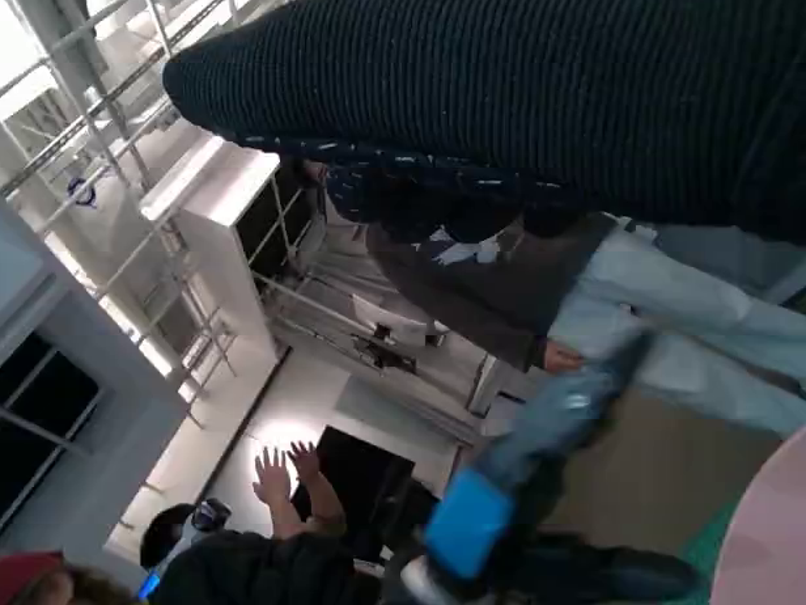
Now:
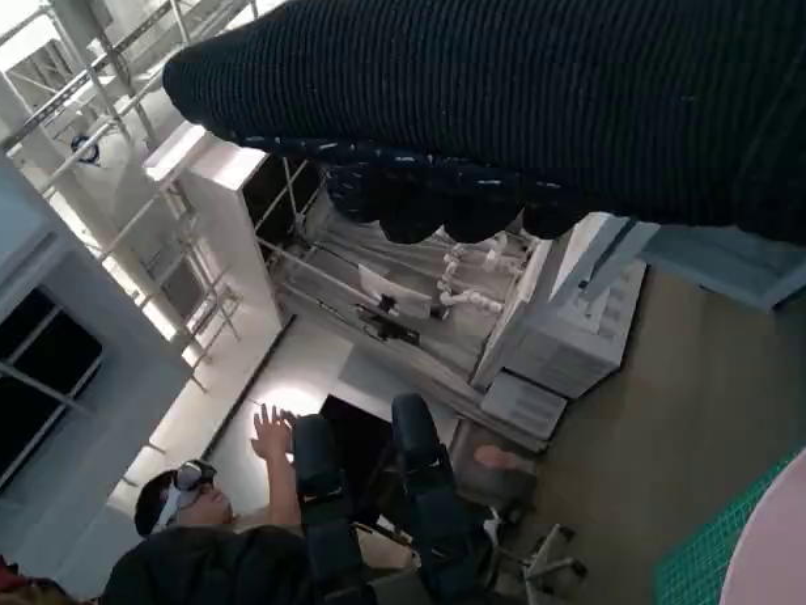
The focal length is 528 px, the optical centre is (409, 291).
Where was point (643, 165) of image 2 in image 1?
on the gripper
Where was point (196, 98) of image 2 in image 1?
on the gripper
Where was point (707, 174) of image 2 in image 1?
on the gripper
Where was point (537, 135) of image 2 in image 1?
on the gripper
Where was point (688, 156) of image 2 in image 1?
on the gripper
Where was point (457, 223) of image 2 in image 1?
on the gripper
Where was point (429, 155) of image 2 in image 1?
on the gripper
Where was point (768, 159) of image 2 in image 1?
on the gripper
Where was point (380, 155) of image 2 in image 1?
on the gripper
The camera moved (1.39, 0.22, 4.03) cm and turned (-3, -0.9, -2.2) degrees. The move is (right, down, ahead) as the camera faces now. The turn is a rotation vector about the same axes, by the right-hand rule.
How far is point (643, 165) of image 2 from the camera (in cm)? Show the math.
Match in image 1: it moves with the camera, so can't triangulate
Depth by eye ≈ 6.7 cm
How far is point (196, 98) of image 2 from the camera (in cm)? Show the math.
Match in image 1: it moves with the camera, so can't triangulate
Depth by eye ≈ 8.6 cm
